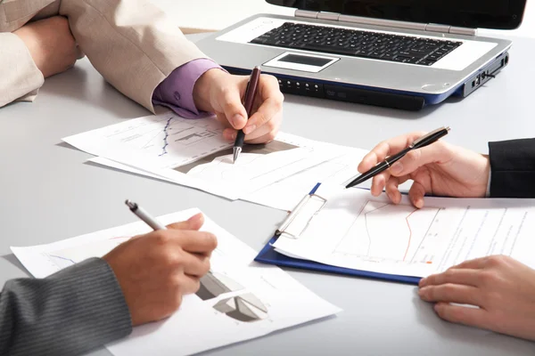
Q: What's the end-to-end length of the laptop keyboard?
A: 0.291 m.
